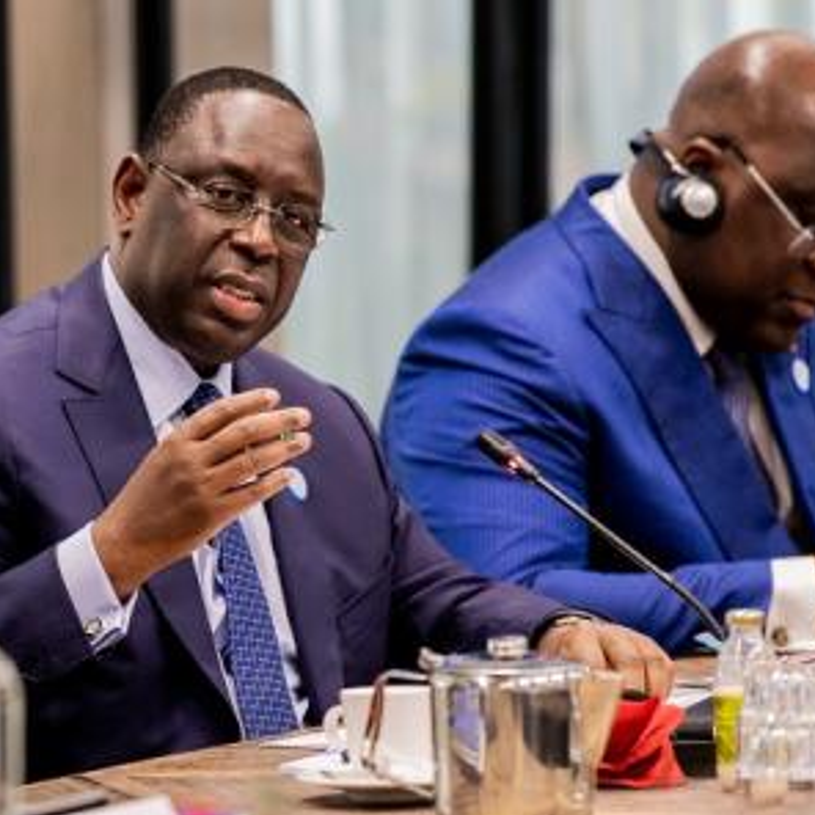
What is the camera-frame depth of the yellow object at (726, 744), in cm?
454.3
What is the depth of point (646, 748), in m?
4.56
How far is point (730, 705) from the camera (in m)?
4.64
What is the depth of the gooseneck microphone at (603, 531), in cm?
528.1
